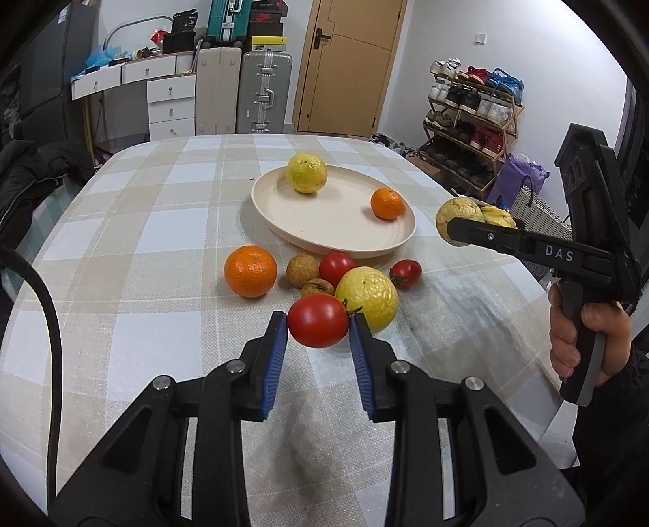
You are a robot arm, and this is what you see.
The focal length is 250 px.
Estimate where the lemon is relative to the camera in 3D, returning x, y, z in m with axes x forward, y right, z down. -> (0.341, -0.016, -0.117)
Please state where the mandarin is relative to the camera as three numbers (x, y, z) in m, using axes x forward, y right, z down. -> (0.342, 0.100, -0.073)
